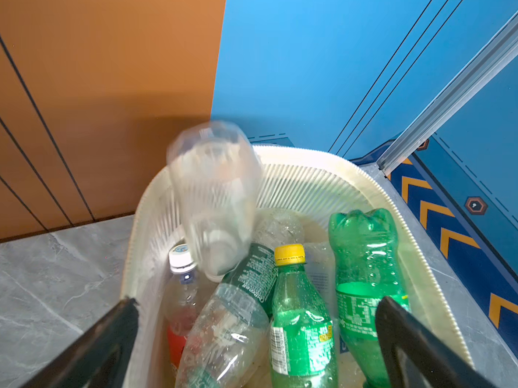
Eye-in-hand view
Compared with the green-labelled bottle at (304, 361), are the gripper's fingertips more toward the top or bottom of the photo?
Top.
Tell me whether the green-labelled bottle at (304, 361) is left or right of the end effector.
Right.
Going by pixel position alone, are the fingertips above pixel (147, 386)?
Yes.
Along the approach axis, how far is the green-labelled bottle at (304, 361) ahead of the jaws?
1.7 inches.
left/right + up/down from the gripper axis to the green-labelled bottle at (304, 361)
Right 1.4 inches; down 4.4 inches.
